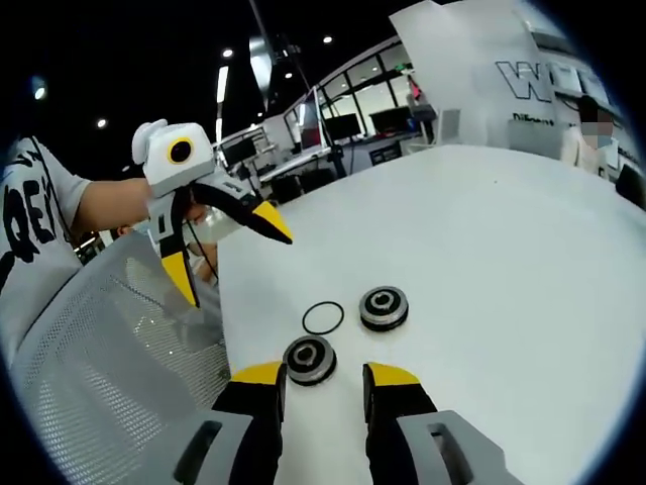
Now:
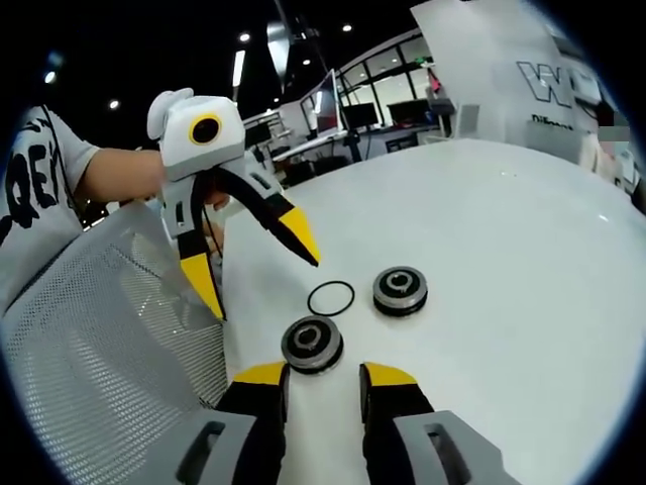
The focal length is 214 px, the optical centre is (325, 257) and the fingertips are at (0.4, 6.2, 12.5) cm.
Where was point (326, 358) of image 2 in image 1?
[322, 371]
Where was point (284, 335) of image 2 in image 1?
[284, 353]
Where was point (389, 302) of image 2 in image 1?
[374, 320]
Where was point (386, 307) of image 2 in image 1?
[372, 324]
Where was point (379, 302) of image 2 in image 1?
[365, 320]
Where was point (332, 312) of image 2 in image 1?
[324, 331]
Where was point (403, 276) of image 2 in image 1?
[385, 295]
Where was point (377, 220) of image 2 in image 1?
[362, 239]
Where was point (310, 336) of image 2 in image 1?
[307, 354]
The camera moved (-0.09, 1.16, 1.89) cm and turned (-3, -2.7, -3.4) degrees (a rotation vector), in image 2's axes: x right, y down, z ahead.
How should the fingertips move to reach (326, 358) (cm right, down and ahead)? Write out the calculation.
Match in image 1: (322, 371)
Lens distortion: small
With the camera's turn undone = (322, 371) rotated by (3, 2.7, 3.4) degrees = (326, 357)
Shift in y = 357 - 358 = -1 px, too small to triangulate
Depth by eye: about 12.2 cm
Right of the camera: about 0.1 cm
Down from the camera: about 6.2 cm
Offset = (right, down, depth) - fingertips = (0.1, 6.2, 12.2) - (0.4, 6.2, 12.5) = (-0.3, 0.0, -0.3) cm
If I closed now, would that point be between the fingertips? yes
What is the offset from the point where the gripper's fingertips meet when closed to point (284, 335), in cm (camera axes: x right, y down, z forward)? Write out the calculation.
Match in image 1: (284, 353)
Lens distortion: small
With the camera's turn undone = (284, 353) rotated by (3, 2.7, 3.4) degrees = (290, 337)
Shift in x = 290 - 284 = 6 px, too small to triangulate
Depth by eye: about 14.4 cm
Right of the camera: about -2.9 cm
Down from the camera: about 5.6 cm
Offset = (right, down, depth) - fingertips = (-2.9, 5.6, 14.4) - (0.4, 6.2, 12.5) = (-3.3, -0.6, 1.9) cm
If I closed now, would that point be between the fingertips? no
